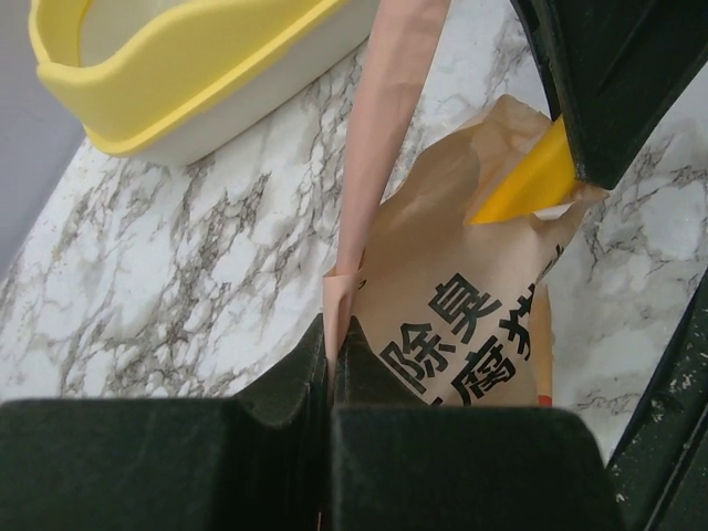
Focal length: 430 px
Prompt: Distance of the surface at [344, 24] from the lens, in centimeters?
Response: The depth is 40.5 cm.

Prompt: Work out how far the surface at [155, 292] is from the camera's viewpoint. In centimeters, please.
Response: I'd say 47.5 cm.

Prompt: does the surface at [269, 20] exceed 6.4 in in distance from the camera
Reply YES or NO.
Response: YES

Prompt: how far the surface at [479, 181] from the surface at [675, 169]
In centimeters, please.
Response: Best guess: 21.4 cm.

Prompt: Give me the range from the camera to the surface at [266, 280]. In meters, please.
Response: Depth: 0.423 m.

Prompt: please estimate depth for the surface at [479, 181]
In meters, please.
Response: I'd say 0.194 m.

